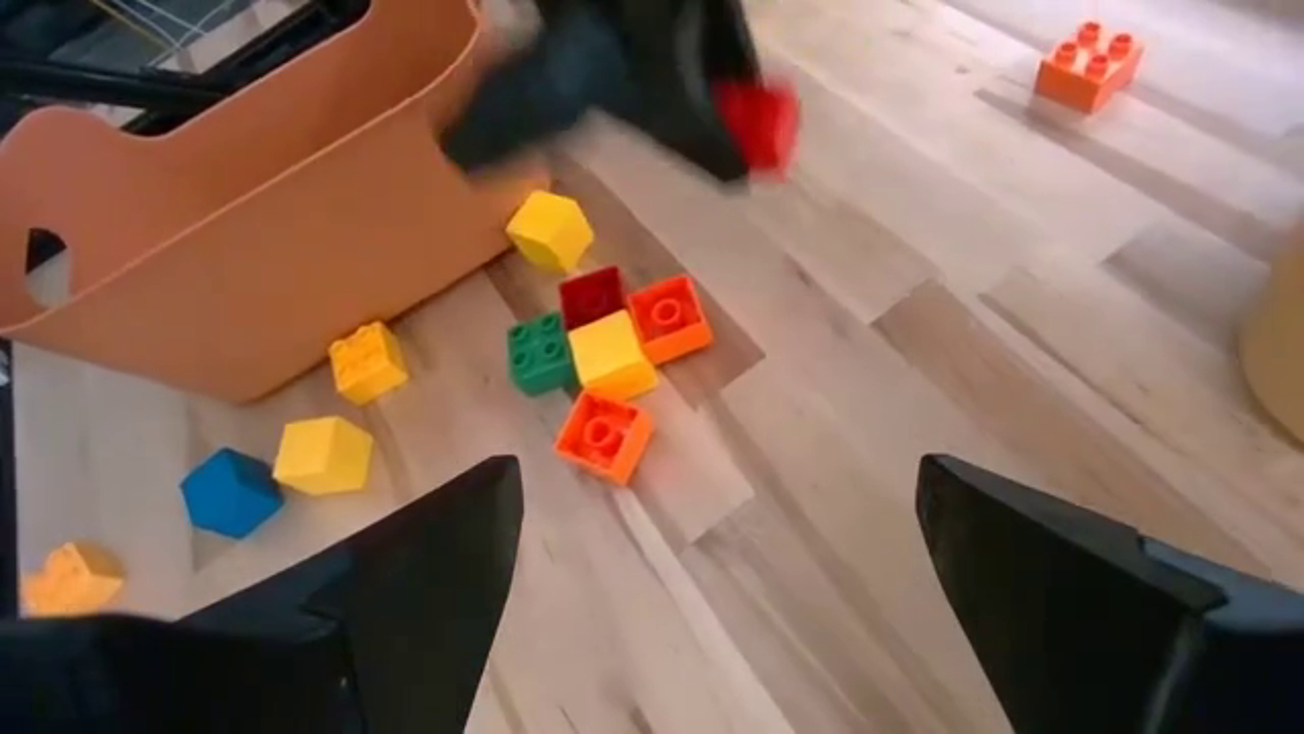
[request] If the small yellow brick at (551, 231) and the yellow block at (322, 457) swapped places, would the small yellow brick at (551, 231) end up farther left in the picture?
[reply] yes
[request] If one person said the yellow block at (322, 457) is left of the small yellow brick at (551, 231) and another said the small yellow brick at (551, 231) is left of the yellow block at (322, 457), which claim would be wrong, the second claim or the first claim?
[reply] the second claim
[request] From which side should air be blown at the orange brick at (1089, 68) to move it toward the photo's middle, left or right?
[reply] right
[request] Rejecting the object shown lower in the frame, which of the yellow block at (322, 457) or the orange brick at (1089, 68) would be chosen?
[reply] the orange brick
